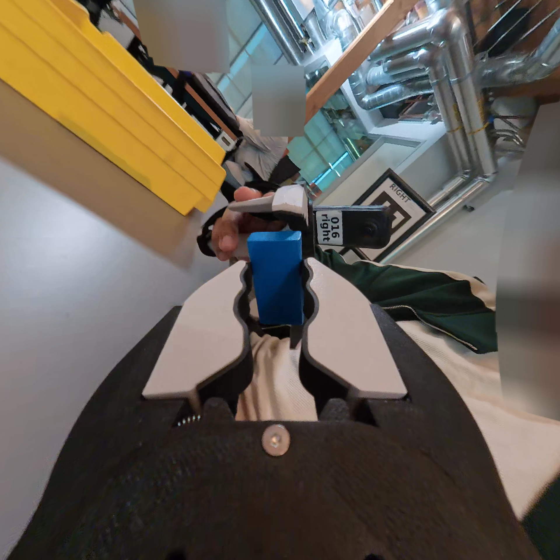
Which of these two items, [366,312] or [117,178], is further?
[117,178]

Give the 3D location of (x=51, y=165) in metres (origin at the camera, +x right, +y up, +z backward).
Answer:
(-0.227, 0.114, -0.233)

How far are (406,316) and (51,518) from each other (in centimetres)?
41.7

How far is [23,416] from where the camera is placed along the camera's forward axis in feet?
0.358

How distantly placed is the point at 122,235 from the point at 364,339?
0.261 meters

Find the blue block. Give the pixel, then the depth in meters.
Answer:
(276,278), 0.138 meters

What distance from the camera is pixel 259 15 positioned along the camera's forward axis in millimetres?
4909

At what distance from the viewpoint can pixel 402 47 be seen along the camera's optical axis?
7.226 ft

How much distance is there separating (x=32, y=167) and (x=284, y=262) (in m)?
0.258

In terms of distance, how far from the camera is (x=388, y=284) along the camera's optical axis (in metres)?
0.445

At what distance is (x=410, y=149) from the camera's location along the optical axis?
3.099 m

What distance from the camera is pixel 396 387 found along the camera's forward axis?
64 mm

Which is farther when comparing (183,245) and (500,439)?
(183,245)

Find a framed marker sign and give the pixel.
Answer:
[394, 206]

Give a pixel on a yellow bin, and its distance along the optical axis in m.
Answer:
[106,100], 0.281 m

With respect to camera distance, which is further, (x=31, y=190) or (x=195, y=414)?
(x=31, y=190)

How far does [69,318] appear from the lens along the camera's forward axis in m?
0.152

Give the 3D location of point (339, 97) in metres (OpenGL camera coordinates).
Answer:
(1.134, 3.502, -4.510)

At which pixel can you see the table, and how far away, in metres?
(60, 272), 0.168 metres

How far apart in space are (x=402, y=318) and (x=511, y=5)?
3.666 meters

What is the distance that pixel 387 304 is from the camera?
0.402m
